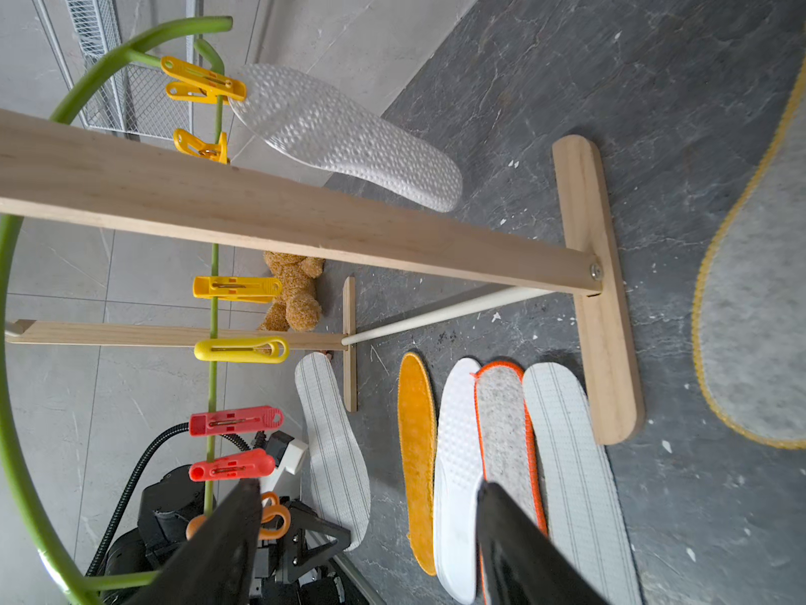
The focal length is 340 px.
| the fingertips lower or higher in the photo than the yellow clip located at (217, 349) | lower |
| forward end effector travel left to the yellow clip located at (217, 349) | 12.1 cm |
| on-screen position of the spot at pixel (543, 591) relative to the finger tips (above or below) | below |
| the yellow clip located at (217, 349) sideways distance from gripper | left 10.2 cm |
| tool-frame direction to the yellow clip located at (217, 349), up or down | down |
